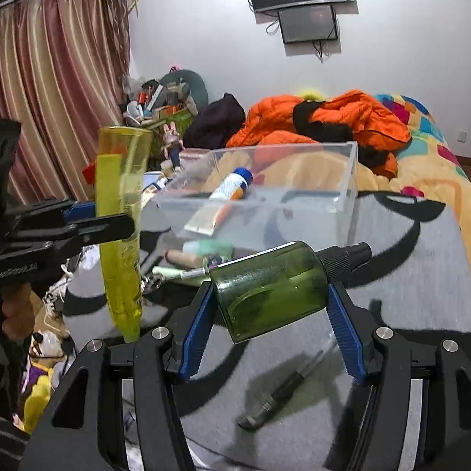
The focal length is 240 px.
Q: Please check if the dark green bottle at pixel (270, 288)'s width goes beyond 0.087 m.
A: No
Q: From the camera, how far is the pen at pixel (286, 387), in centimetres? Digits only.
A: 15.5
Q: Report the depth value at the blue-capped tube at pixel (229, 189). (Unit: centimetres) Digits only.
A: 35.7
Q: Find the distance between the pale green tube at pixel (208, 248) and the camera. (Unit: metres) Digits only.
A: 0.287
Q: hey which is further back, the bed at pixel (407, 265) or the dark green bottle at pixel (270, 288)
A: bed
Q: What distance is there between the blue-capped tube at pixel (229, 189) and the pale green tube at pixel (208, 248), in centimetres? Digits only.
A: 11.1
